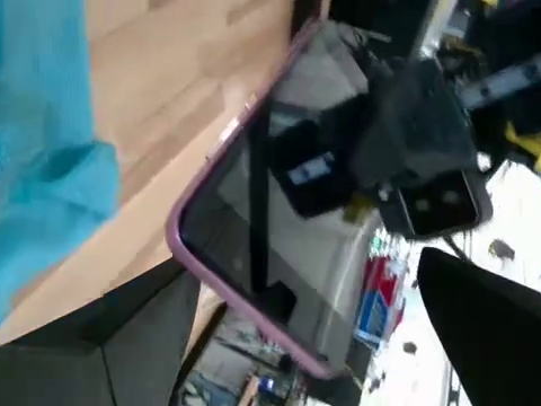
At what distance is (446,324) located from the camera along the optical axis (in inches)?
3.46

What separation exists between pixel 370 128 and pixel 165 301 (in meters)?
0.119

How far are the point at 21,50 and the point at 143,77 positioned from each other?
96 mm

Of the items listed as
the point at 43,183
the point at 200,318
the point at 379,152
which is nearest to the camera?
the point at 379,152

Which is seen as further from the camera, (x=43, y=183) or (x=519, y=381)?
(x=43, y=183)

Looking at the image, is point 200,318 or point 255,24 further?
point 200,318

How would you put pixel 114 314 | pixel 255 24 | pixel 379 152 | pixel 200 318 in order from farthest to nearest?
pixel 200 318, pixel 255 24, pixel 379 152, pixel 114 314

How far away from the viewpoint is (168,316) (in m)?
0.080

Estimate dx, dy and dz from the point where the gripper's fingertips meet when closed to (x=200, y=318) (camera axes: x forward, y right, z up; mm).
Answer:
(497, -129, -172)

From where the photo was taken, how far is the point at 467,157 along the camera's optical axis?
17.7 centimetres

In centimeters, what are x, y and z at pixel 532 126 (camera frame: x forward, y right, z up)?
(17.3, 12.8, 3.7)

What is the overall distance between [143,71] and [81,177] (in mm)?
90

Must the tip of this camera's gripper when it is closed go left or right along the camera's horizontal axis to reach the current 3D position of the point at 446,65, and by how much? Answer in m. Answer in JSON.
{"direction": "right", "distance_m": 0.077}

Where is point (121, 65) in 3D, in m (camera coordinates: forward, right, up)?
(0.247, -0.100, 0.092)

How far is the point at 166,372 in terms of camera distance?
81 mm

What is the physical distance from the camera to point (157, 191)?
346 mm

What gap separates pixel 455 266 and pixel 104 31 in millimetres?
232

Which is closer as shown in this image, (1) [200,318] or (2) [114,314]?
(2) [114,314]

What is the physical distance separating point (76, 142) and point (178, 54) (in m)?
0.117

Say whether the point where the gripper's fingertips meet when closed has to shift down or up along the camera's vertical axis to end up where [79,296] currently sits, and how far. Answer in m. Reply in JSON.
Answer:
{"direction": "down", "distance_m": 0.056}

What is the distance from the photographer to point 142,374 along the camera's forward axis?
69 mm

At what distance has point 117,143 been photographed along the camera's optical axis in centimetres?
27.3

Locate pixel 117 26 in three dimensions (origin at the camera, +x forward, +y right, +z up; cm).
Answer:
(23.2, -9.6, 11.1)

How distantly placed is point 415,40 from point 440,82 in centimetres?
58.1

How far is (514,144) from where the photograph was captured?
0.588 feet

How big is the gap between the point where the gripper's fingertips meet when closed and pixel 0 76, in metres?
0.177

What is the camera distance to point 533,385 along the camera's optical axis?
63mm
